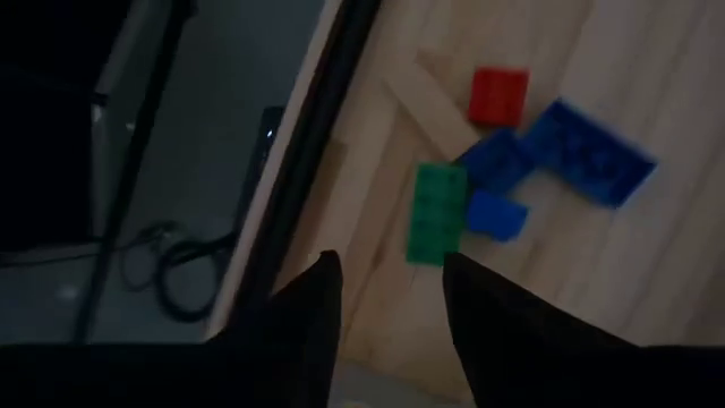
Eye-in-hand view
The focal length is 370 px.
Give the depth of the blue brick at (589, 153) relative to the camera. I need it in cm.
roughly 20.5 cm
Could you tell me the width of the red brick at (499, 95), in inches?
roughly 1.2 in
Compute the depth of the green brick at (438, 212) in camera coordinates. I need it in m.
roughly 0.226 m
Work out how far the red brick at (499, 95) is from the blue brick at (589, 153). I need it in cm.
roughly 6.0 cm
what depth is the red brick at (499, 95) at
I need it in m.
roughly 0.218 m
